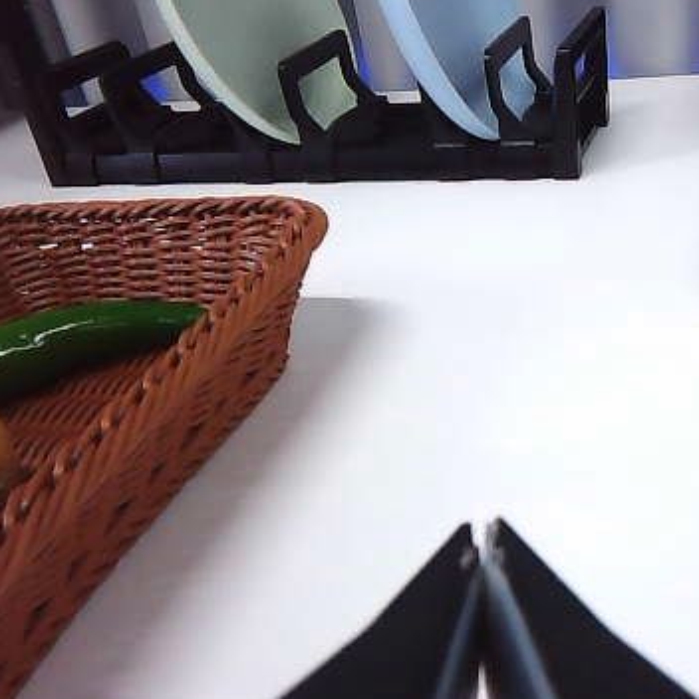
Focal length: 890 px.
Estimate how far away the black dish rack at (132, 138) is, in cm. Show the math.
Actual span ≈ 41.2 cm
Opposite edges: (35, 131), (606, 91)
Span in pixels = √((606 - 35)² + (131 - 91)²) = 572 px
Depth = focal length · actual span / span in pixels = 890 · 41.2 / 572 = 64.1 cm
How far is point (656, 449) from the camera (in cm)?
32.1
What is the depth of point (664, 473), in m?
0.31
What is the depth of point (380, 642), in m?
0.09
